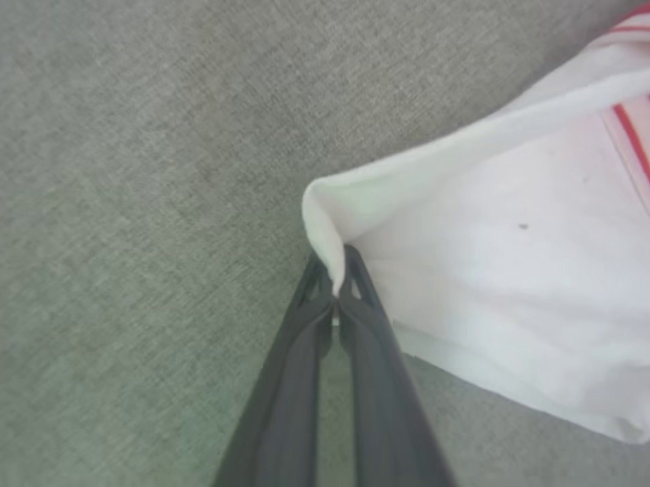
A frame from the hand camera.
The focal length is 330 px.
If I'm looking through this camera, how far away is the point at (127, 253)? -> Roughly 93 millimeters.
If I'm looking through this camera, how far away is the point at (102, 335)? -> Roughly 95 millimeters.
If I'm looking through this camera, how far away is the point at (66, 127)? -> Roughly 90 millimeters.
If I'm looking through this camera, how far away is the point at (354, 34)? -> Roughly 88 millimeters.
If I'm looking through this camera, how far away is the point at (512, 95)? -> Roughly 92 millimeters.
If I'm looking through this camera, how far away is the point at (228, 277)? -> Roughly 94 millimeters.
